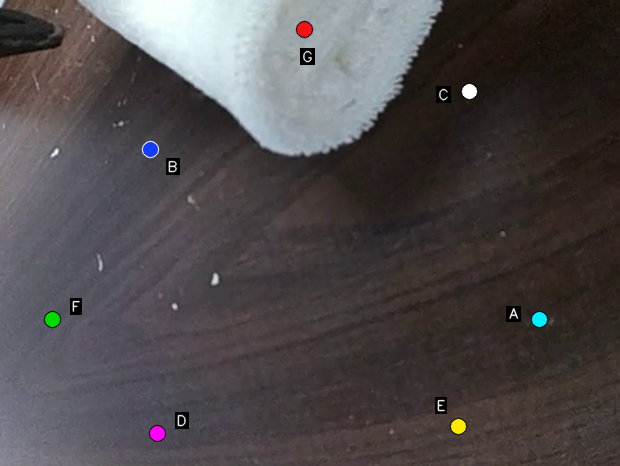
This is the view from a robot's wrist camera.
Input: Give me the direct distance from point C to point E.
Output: About 7.1 cm apart.
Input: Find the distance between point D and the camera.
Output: It's 15.2 cm away.
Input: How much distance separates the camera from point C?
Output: Estimated at 8.9 cm.
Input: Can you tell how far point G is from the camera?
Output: 7.8 cm or so.
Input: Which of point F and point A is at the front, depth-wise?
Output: Point A sits closer.
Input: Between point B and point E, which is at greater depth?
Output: Point B is more distant.
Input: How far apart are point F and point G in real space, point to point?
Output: 19.1 cm
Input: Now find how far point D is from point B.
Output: Around 10.2 cm.
